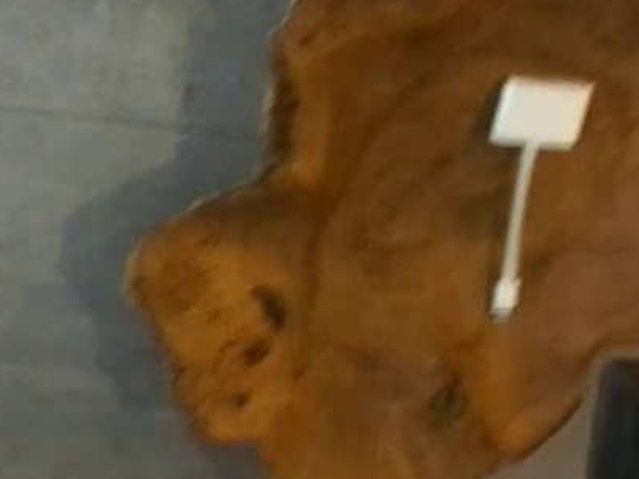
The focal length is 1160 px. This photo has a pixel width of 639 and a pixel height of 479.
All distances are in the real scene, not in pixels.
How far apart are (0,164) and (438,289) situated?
21.8 centimetres

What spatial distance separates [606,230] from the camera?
0.578 metres

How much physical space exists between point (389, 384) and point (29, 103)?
222 mm

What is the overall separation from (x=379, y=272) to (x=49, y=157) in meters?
0.167

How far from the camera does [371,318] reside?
57.7 centimetres

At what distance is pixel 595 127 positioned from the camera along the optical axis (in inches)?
22.07

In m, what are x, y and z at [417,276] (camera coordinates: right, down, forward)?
(0.045, 0.018, 0.581)

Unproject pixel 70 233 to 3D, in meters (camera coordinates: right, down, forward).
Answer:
(-0.121, -0.003, 0.559)

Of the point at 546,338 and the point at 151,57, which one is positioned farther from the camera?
the point at 546,338

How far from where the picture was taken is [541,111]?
54.8cm

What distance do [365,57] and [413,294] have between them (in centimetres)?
12.6

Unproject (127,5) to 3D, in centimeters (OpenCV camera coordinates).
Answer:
(-8.5, -10.4, 51.4)

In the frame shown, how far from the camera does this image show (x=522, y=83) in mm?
540

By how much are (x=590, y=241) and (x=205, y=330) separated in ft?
0.598

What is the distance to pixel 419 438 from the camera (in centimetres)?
60.2

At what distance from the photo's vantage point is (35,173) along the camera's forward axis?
542 millimetres

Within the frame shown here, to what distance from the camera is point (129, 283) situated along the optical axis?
540 millimetres

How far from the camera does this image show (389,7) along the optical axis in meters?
0.507

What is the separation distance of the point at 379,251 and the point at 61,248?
0.154 meters
